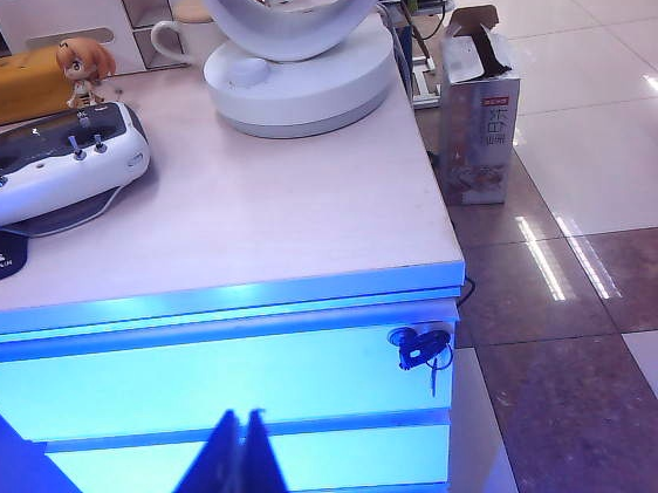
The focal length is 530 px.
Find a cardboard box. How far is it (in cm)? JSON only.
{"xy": [479, 76], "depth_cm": 133.1}
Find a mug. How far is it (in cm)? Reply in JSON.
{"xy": [201, 39], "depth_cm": 64.7}
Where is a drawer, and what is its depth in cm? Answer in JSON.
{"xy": [338, 372], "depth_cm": 45.8}
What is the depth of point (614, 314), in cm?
120.3
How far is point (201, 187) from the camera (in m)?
0.494
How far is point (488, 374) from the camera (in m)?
1.138
